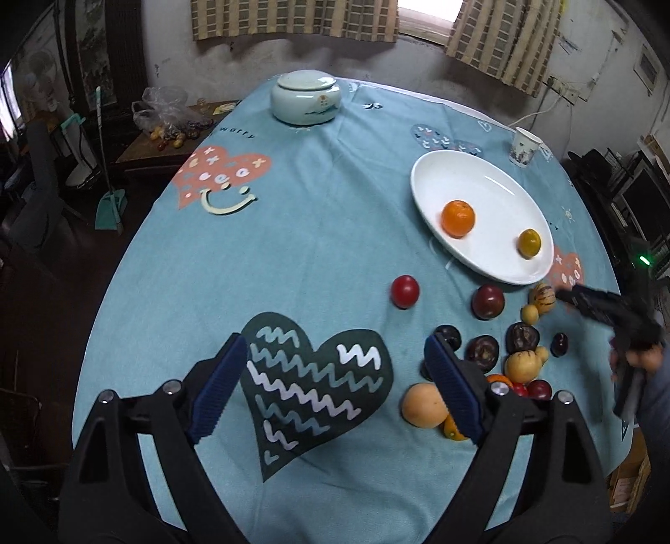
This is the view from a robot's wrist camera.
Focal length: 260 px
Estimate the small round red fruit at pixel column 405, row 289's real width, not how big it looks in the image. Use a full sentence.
The real width of the small round red fruit at pixel column 405, row 289 is roughly 2.9 centimetres.

